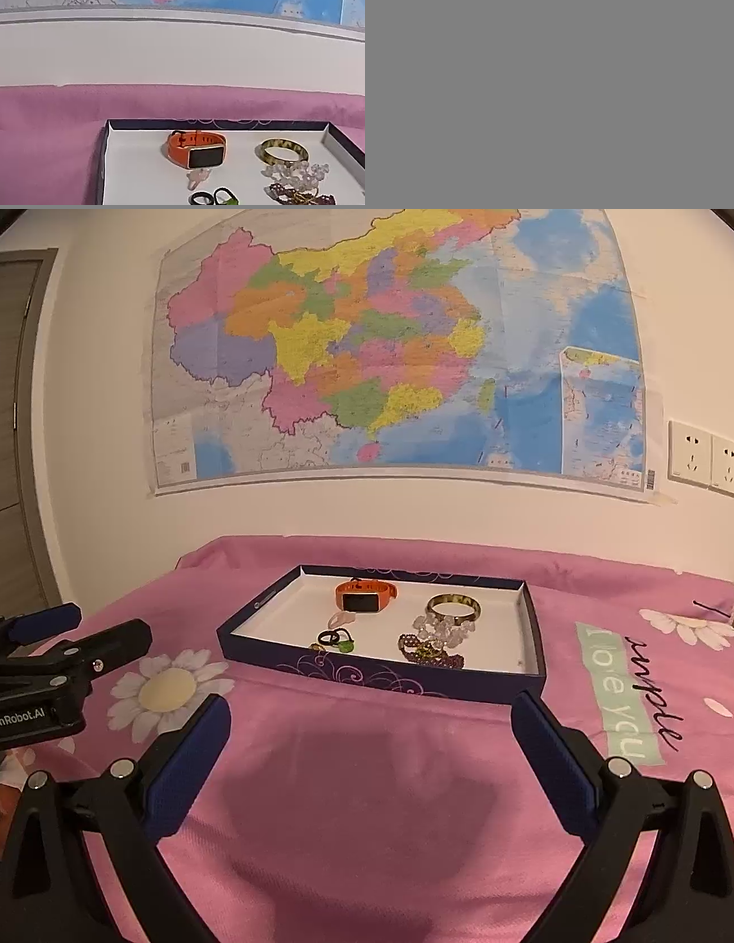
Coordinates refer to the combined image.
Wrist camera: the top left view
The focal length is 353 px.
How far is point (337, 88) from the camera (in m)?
0.52
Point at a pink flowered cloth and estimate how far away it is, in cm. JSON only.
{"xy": [10, 186], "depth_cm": 33.8}
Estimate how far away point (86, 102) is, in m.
0.49
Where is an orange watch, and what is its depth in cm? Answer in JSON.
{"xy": [195, 149], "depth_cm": 36.8}
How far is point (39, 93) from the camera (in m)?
0.49
